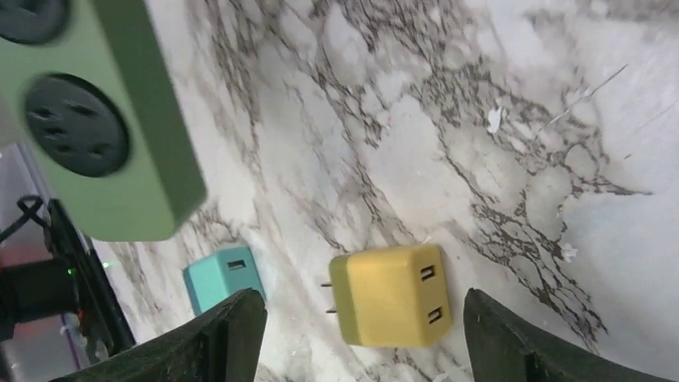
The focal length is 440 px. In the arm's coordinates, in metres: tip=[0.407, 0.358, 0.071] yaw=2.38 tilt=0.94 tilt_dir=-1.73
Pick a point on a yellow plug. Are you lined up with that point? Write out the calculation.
Yellow plug: pixel (388, 281)
Where the gripper would land if it went straight down: (407, 283)
Offset right in the image ~ -0.008 m
Offset up in the image ~ -0.001 m
Image right, in the arm's axes = (cos(yaw), sin(yaw)) = (cos(2.38), sin(2.38)) = (-0.724, 0.690)
Image up, in the arm's axes = (-sin(yaw), cos(yaw)) = (-0.690, -0.724)
Move = offset right * image right + offset up * image up = -0.008 * (-0.724, 0.690) + (-0.001) * (-0.690, -0.724) = (0.006, -0.005) m
Goal = tip + move = (0.407, 0.358) + (0.006, -0.005) = (0.413, 0.353) m
Distance to move = sqrt(0.006**2 + (-0.005)**2) = 0.008 m
Lined up (within 0.02 m)? 0.008 < 0.02, so yes
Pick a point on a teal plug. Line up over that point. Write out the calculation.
Teal plug: pixel (220, 275)
Where the gripper would land if it went straight down: (407, 283)
Offset right in the image ~ -0.135 m
Offset up in the image ~ -0.015 m
Image right, in the arm's axes = (cos(yaw), sin(yaw)) = (cos(2.38), sin(2.38)) = (-0.724, 0.690)
Image up, in the arm's axes = (-sin(yaw), cos(yaw)) = (-0.690, -0.724)
Move = offset right * image right + offset up * image up = -0.135 * (-0.724, 0.690) + (-0.015) * (-0.690, -0.724) = (0.108, -0.082) m
Goal = tip + move = (0.407, 0.358) + (0.108, -0.082) = (0.515, 0.276) m
Distance to move = sqrt(0.108**2 + (-0.082)**2) = 0.136 m
Lined up to begin with (within 0.02 m)? 0.136 >= 0.02, so no
